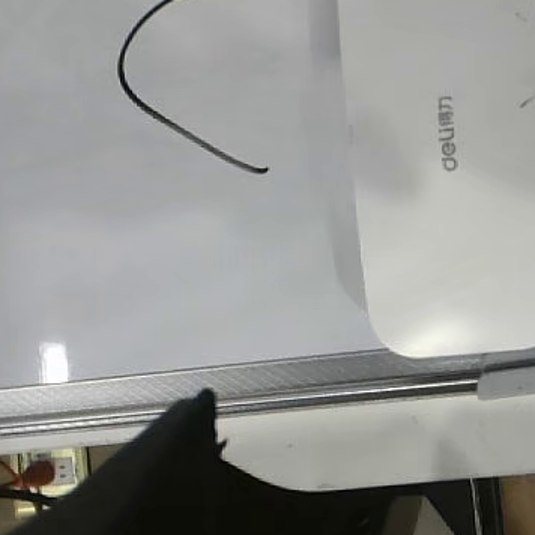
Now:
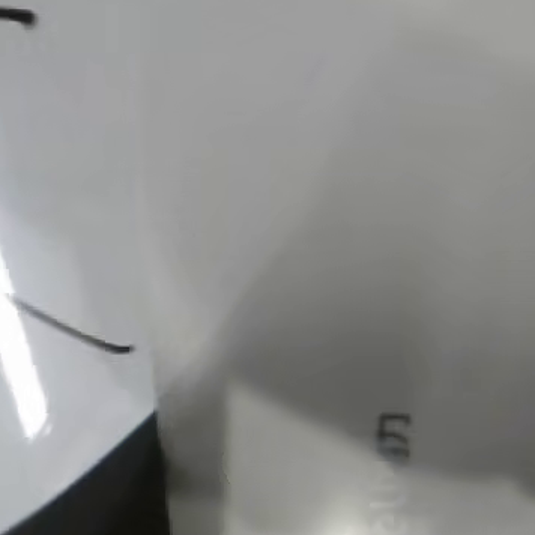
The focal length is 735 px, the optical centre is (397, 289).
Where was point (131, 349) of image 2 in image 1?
[267, 169]
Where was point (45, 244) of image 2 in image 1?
[229, 107]
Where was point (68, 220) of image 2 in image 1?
[243, 91]
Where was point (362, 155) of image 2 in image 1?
out of view
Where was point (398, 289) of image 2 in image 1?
out of view
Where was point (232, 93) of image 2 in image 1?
out of view
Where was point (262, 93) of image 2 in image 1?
out of view
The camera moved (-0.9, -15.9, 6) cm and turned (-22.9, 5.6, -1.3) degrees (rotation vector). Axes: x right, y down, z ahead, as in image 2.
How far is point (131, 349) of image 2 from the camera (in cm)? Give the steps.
In image 1: (267, 169)
Lens distortion: small
Corrected for the turn = (267, 169) rotated by (22.9, -5.6, 1.3) degrees = (169, -186)
Shift in y = -186 - 349 = -535 px
Pixels from centre = -186 - 289 = -475 px
Depth = (focal length · move down - pixels from centre · move ahead) / shift = (735 · (-15.9) - (-475) · 6) / (-535) = (-11686.5 - (-2850)) / (-535) = -8836.5 / (-535) = 16.5 cm
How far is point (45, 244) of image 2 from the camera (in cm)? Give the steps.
In image 1: (229, 107)
Lens distortion: small
Corrected for the turn = (229, 107) rotated by (22.9, -5.6, 1.3) degrees = (114, -281)
Shift in y = -281 - 244 = -525 px
Pixels from centre = -281 - 289 = -570 px
Depth = (focal length · move down - pixels from centre · move ahead) / shift = (735 · (-15.9) - (-570) · 6) / (-525) = (-11686.5 - (-3420)) / (-525) = -8266.5 / (-525) = 15.7 cm
